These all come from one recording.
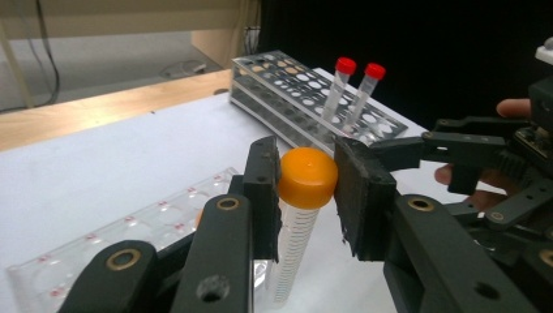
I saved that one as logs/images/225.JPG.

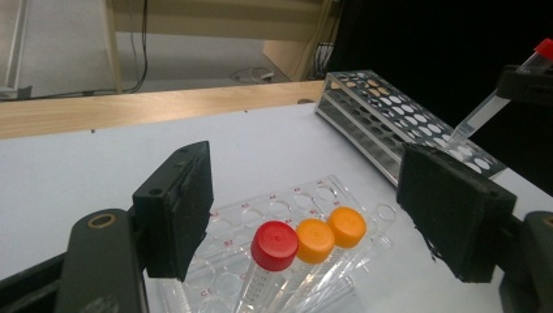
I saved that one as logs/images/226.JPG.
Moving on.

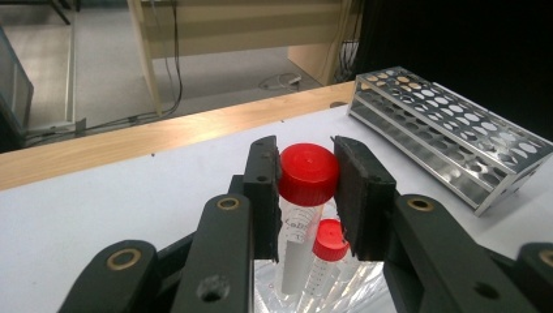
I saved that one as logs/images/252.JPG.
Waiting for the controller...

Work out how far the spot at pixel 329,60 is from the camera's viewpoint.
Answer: The camera is separated from the spot at pixel 329,60 by 1.946 m.
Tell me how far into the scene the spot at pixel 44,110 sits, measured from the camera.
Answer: The spot at pixel 44,110 appears at a camera distance of 1.576 m.
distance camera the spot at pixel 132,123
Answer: From the viewpoint of this photo, the spot at pixel 132,123 is 1.571 m away.
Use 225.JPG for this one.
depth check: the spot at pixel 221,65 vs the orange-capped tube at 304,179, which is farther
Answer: Looking at the spot at pixel 221,65 and the orange-capped tube at 304,179, the one further back is the spot at pixel 221,65.
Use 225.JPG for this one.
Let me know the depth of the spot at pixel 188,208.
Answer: Along the camera's viewing axis, the spot at pixel 188,208 is 0.211 m out.
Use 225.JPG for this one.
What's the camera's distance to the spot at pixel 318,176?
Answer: The camera sees the spot at pixel 318,176 at a depth of 0.102 m.
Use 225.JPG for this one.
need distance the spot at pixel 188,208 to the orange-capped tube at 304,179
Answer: Measured in 3D, the distance from the spot at pixel 188,208 to the orange-capped tube at 304,179 is 0.137 m.
